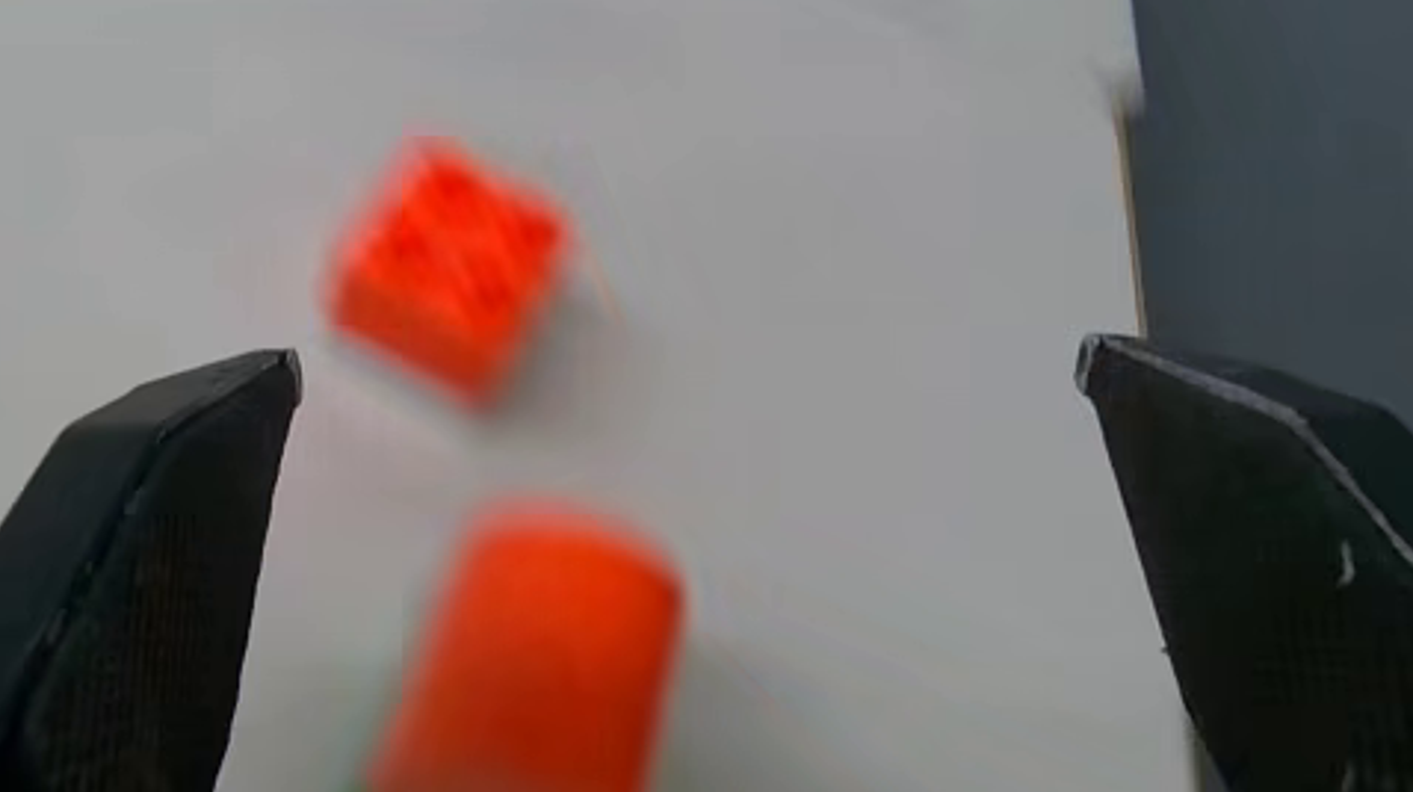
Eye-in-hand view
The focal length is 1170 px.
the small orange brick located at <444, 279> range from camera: 0.188 meters
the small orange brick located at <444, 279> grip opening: 0.032 meters
